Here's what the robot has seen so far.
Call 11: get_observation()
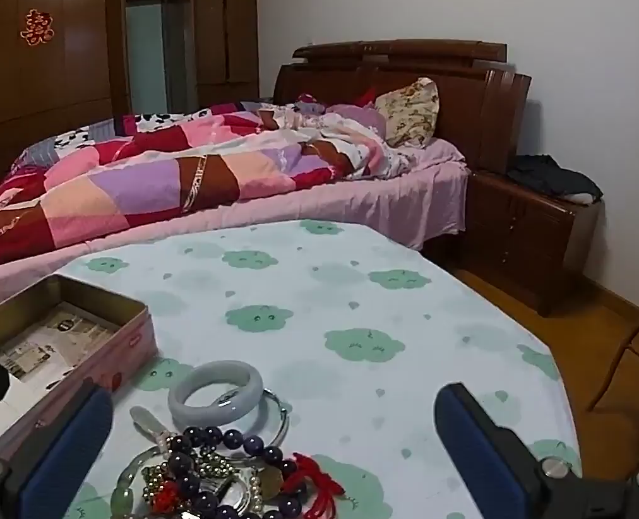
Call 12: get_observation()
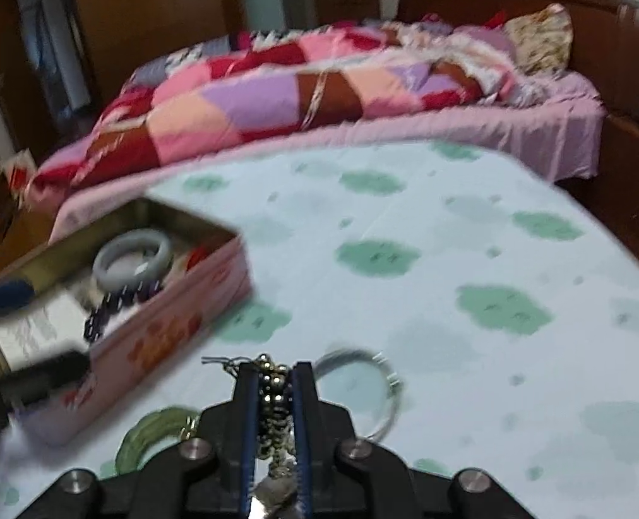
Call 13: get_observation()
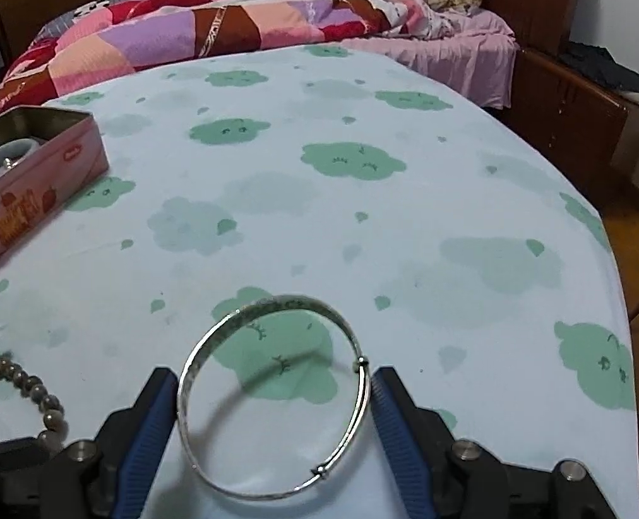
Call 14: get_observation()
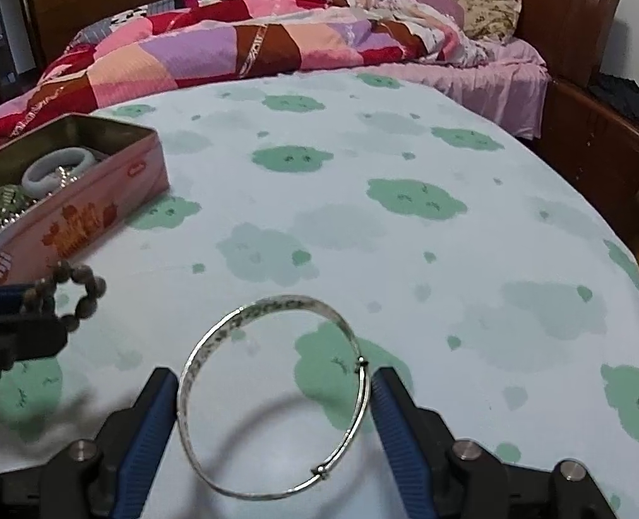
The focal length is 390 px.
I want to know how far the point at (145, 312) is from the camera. 0.190 meters.
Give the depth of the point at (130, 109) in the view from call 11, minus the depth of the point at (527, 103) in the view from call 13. 1.461 meters.
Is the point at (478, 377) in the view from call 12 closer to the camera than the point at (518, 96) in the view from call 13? Yes.
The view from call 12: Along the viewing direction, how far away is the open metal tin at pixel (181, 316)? 0.240 meters.
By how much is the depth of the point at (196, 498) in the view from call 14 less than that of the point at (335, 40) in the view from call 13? 0.925 meters.
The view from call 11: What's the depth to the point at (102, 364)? 0.257 meters.
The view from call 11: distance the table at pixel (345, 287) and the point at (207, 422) 0.231 meters.
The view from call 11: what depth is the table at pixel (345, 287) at 0.427 meters.
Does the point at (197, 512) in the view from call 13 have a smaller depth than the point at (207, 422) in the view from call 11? Yes.
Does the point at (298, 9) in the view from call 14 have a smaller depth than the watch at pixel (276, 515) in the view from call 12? No.
